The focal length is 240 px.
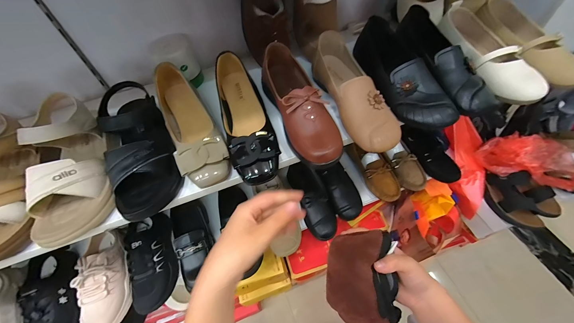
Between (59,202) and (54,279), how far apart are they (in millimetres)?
373

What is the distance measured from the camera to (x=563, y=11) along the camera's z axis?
64.1cm

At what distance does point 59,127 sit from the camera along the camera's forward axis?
0.34 meters

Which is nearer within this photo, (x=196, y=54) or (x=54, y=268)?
(x=196, y=54)

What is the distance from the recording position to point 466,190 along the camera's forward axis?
30.22 inches

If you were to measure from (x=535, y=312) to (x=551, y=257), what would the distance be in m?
0.32

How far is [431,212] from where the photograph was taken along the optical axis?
774mm

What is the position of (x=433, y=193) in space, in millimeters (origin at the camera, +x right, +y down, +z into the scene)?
(442, 97, 730)

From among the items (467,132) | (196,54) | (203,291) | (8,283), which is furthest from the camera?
(467,132)

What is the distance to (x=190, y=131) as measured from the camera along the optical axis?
1.342ft

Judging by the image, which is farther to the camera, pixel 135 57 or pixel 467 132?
pixel 467 132

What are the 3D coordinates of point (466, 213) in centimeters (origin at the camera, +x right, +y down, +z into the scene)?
(58.0, 16.9, 77.9)

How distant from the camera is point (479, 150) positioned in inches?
30.11

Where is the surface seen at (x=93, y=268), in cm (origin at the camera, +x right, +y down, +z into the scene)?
(-42.7, 23.8, 53.5)

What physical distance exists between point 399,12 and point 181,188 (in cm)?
56.2

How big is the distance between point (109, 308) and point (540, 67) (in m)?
0.97

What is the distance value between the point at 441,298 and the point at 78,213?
0.50 m

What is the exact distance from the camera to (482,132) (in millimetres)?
779

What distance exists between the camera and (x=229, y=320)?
255mm

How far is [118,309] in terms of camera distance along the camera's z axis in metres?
0.54

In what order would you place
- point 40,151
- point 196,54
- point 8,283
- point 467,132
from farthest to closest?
point 467,132
point 8,283
point 196,54
point 40,151

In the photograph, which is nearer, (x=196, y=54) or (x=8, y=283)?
(x=196, y=54)

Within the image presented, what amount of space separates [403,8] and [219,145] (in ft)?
1.55
